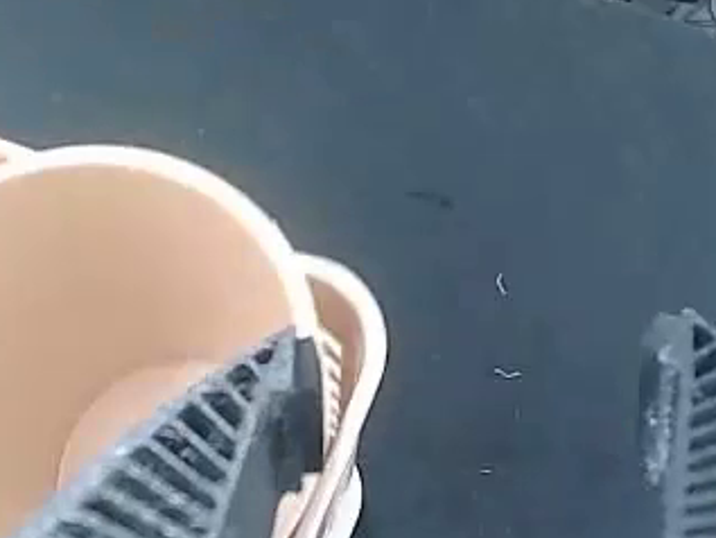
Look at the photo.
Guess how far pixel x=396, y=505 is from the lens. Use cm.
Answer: Somewhere near 33 cm.
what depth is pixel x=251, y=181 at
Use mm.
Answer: Depth: 381 mm.
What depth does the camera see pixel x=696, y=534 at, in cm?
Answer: 9 cm from the camera.
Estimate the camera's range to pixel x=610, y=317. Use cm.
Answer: I'd estimate 37 cm.
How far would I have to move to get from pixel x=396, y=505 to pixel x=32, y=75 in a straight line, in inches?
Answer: I get 8 in.
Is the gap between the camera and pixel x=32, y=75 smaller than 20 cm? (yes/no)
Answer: no
